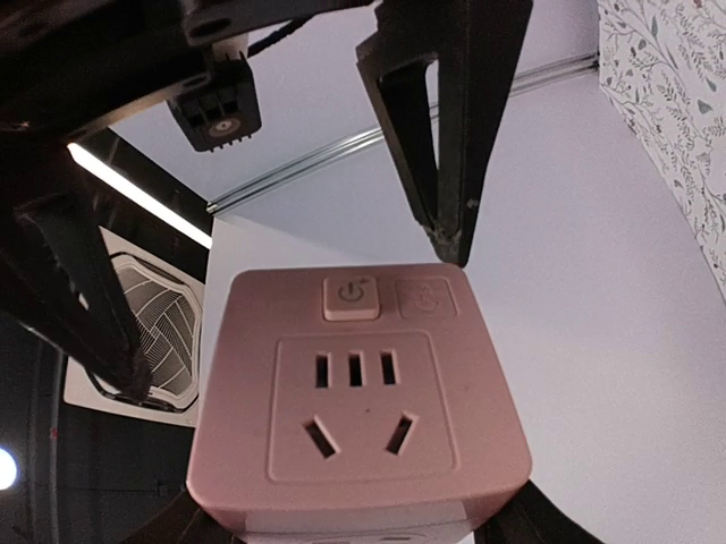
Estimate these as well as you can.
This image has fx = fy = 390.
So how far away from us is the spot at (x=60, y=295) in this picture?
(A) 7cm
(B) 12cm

A

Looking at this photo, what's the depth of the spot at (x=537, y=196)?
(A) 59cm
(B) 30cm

A

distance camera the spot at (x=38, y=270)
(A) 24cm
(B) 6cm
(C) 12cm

B

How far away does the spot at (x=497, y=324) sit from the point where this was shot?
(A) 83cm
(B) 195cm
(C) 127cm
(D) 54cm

D

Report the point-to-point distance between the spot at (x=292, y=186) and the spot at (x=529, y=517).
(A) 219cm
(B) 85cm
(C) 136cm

B

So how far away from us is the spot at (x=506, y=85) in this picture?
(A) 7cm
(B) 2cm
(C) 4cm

A

